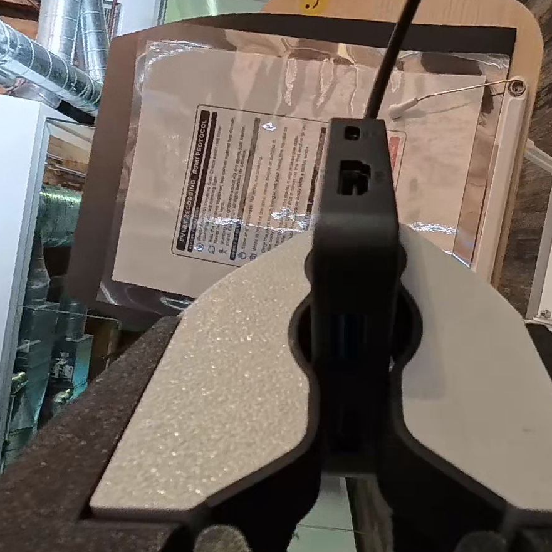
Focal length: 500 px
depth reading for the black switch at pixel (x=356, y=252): 77 millimetres.
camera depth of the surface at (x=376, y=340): 83 millimetres.
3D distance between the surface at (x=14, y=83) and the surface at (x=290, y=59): 3340 millimetres.
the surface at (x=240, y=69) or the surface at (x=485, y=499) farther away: The surface at (x=240, y=69).
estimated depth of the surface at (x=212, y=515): 66 millimetres.
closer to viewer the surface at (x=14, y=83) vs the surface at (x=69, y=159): The surface at (x=14, y=83).
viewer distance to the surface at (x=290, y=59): 405 millimetres.
